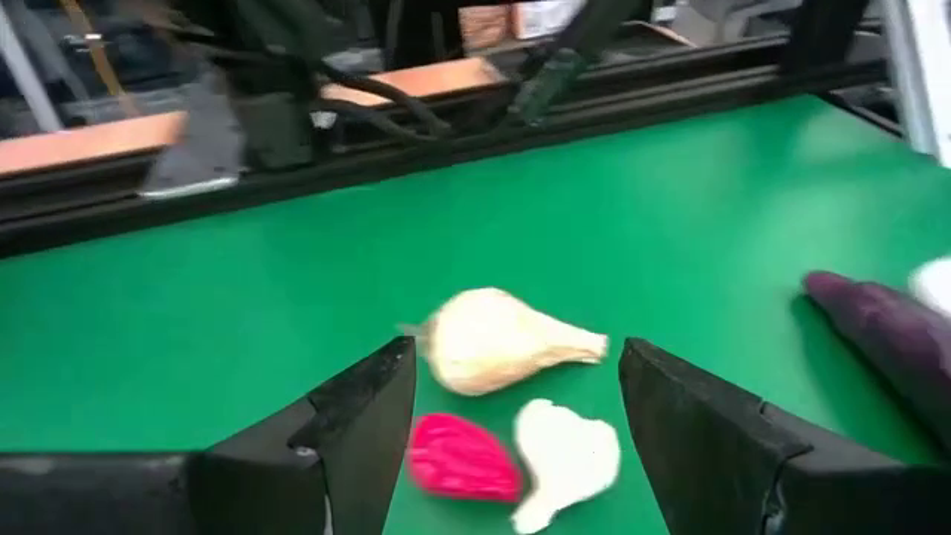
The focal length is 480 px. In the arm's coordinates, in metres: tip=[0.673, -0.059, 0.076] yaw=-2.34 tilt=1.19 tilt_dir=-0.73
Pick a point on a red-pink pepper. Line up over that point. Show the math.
Red-pink pepper: pixel (462, 455)
Spot straight below the gripper: (533, 483)
Gap right in the image ≈ -0.023 m
Gap up in the image ≈ 0.007 m
Image right, in the arm's axes = (cos(yaw), sin(yaw)) = (cos(-2.34), sin(-2.34)) = (-0.696, -0.718)
Image up, in the arm's axes = (-sin(yaw), cos(yaw)) = (0.718, -0.696)
Move = gap right · image right + gap up · image up = -0.023 · (-0.696, -0.718) + 0.007 · (0.718, -0.696) = (0.021, 0.012) m
New position = tip + move = (0.673, -0.059) + (0.021, 0.012) = (0.694, -0.047) m
Length of the move = √(0.021² + 0.012²) = 0.024 m
Lined up already (within 0.02 m)? 0.024 ≥ 0.02, so no
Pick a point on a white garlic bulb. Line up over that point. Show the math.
White garlic bulb: pixel (566, 455)
Spot straight below the gripper: (533, 483)
Gap right in the image ≈ 0.011 m
Gap up in the image ≈ 0.005 m
Image right, in the arm's axes = (cos(yaw), sin(yaw)) = (cos(-2.34), sin(-2.34)) = (-0.696, -0.718)
Image up, in the arm's axes = (-sin(yaw), cos(yaw)) = (0.718, -0.696)
Move = gap right · image right + gap up · image up = 0.011 · (-0.696, -0.718) + 0.005 · (0.718, -0.696) = (-0.004, -0.011) m
New position = tip + move = (0.673, -0.059) + (-0.004, -0.011) = (0.669, -0.070) m
Length of the move = √((-0.004)² + (-0.011)²) = 0.012 m
Lined up already (within 0.02 m)? 0.012 < 0.02, so yes
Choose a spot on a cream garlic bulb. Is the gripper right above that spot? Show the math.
Cream garlic bulb: pixel (505, 342)
Spot straight below the gripper: (533, 483)
Gap right in the image ≈ -0.006 m
Gap up in the image ≈ 0.043 m
Image right, in the arm's axes = (cos(yaw), sin(yaw)) = (cos(-2.34), sin(-2.34)) = (-0.696, -0.718)
Image up, in the arm's axes = (-sin(yaw), cos(yaw)) = (0.718, -0.696)
Move = gap right · image right + gap up · image up = -0.006 · (-0.696, -0.718) + 0.043 · (0.718, -0.696) = (0.035, -0.026) m
New position = tip + move = (0.673, -0.059) + (0.035, -0.026) = (0.708, -0.085) m
Length of the move = √(0.035² + (-0.026)²) = 0.044 m
Lined up (within 0.02 m)? 0.044 ≥ 0.02, so no
